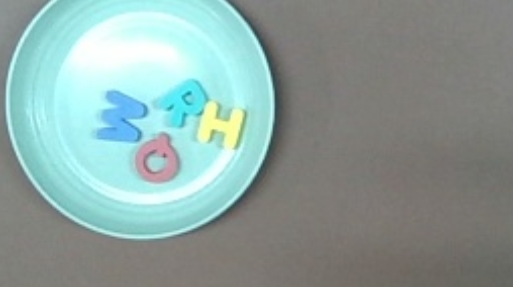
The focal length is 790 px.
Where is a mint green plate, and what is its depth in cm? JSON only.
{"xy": [136, 57], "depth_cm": 59.6}
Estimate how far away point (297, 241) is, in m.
0.61
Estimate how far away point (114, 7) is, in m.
0.59
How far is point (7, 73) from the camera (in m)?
0.60
